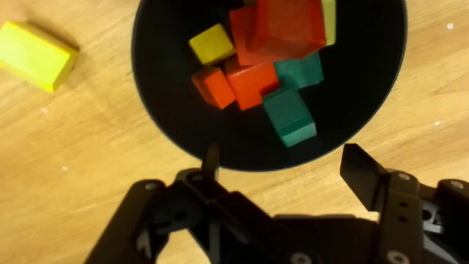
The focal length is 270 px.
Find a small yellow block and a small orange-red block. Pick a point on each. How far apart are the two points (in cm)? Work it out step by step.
Small yellow block: pixel (212, 44), depth: about 20.0 cm
Small orange-red block: pixel (216, 88), depth: about 20.3 cm
Gap across the image: about 3.2 cm
Depth gap = 20.3 - 20.0 = 0.3 cm
Straight-line distance = sqrt(gap across the image^2 + depth gap^2) = sqrt(3.2^2 + 0.3^2) = 3.2 cm
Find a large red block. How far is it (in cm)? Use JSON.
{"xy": [289, 28], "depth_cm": 15.0}
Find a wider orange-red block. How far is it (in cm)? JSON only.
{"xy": [254, 86], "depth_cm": 21.1}
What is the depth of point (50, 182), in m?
0.298
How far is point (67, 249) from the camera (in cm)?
37.5
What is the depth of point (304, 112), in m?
0.200
